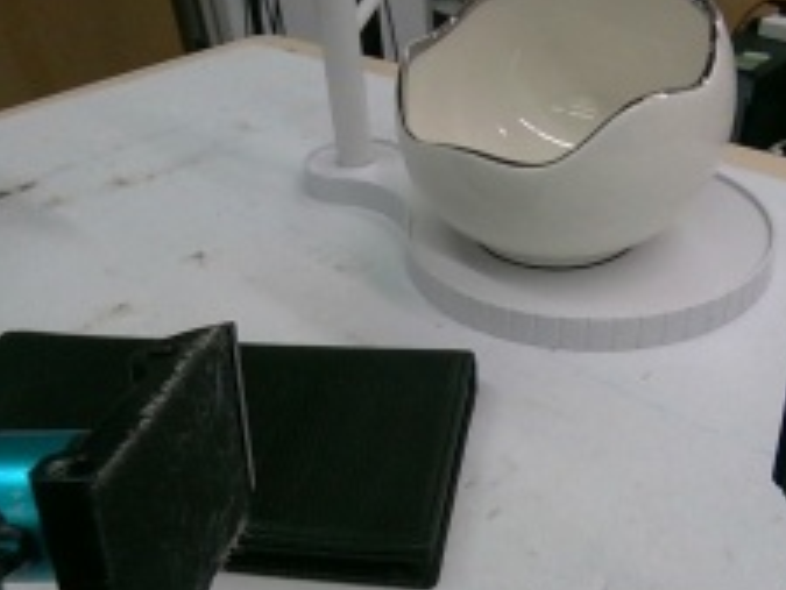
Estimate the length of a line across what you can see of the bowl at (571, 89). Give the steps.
Real size ≈ 12.6 cm
Edge pixels: (399, 129), (731, 129)
Size in pixels = 731 - 399 = 332 px
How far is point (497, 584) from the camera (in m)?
0.216
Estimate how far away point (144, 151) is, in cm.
48.4
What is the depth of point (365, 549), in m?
0.208
